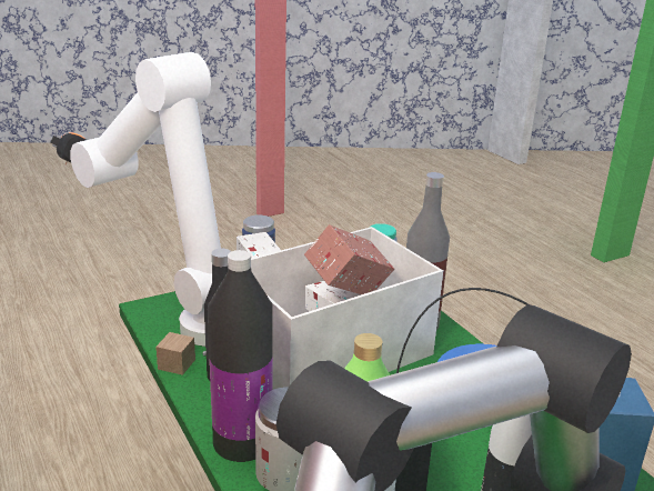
The bottle at pixel <239, 358> — depth in inches? Digits only.

38.3

Report the depth value at the cube at pixel <175, 353>. [inches] Digits only.

47.7

Compute the norm of the vector from the bottle at pixel <239, 358> to the box at pixel <349, 261>. [inches] Digits only.

10.2

What depth would a depth sensor at the camera report for pixel <221, 437> in inches? Digits only.

41.1

Report the depth value at pixel <118, 286>. [inches] Digits only.

106.3

Need depth of pixel <342, 364> from the camera. [inches] Digits only.

46.7

